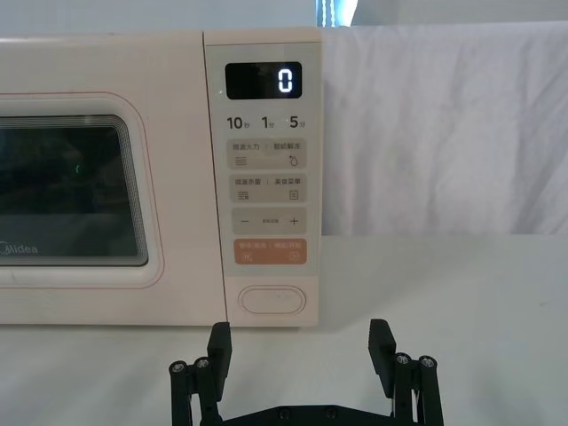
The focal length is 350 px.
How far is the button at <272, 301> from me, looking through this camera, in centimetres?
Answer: 29.7
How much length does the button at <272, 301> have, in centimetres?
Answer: 5.7
